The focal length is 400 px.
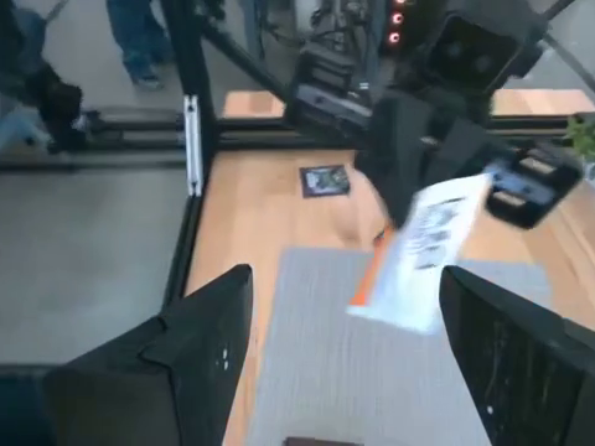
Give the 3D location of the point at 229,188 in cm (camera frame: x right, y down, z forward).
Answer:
(-10.9, -5.5, 65.3)

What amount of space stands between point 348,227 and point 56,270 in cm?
141.3

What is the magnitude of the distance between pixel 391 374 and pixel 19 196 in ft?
6.483

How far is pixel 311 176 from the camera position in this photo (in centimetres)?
66.2

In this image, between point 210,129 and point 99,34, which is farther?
point 99,34

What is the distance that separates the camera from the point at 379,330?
482 mm

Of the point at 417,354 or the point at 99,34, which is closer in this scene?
the point at 417,354

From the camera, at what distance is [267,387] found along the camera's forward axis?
0.442m

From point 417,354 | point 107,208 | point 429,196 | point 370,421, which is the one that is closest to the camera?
point 429,196

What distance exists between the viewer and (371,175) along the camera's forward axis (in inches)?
9.31

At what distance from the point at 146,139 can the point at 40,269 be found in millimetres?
1173

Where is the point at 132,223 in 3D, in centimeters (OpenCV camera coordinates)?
(-70.0, 0.3, 171.9)

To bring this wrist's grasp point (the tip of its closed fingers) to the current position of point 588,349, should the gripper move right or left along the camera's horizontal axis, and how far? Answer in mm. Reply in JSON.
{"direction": "right", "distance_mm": 31}

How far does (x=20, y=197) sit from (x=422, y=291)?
6.981 ft

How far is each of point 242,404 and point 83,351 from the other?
1.140 metres

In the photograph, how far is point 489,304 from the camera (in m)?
0.081

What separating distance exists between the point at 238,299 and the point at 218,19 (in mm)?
587

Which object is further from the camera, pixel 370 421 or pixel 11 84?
pixel 11 84

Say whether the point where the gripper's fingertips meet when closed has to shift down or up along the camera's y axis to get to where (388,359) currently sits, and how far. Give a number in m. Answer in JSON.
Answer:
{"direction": "down", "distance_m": 0.140}

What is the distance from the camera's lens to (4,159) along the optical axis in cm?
202.3

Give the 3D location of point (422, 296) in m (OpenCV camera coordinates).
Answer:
(0.055, 0.032, 0.172)

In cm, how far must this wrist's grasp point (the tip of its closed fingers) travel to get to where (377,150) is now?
14.6

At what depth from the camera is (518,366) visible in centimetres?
7.2

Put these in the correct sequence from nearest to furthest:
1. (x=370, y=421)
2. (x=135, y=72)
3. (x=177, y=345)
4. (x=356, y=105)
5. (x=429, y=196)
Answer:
(x=177, y=345)
(x=429, y=196)
(x=356, y=105)
(x=370, y=421)
(x=135, y=72)

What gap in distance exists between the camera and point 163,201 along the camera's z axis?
1806 millimetres

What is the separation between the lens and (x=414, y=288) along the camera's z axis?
0.572 ft

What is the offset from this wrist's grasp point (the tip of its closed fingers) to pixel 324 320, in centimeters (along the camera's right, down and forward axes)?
(1.8, 10.2, 38.5)
